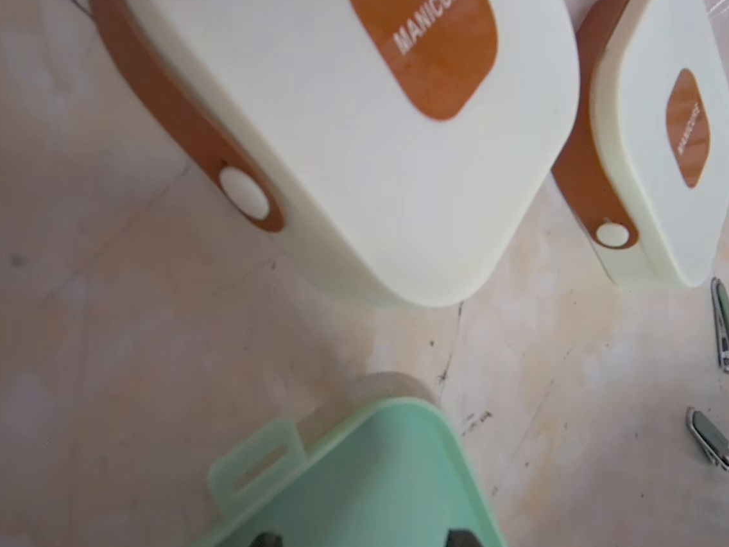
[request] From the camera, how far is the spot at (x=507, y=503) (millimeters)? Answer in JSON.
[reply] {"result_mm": 149}
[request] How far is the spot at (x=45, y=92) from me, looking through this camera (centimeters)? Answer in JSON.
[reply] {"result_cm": 8.0}
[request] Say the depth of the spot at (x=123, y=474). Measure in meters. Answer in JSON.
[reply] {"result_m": 0.082}
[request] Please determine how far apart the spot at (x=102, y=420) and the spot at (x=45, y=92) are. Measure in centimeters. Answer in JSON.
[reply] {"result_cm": 5.7}
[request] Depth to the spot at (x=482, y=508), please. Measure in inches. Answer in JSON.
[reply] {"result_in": 5.1}
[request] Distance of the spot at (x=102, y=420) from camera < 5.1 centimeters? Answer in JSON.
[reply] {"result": false}
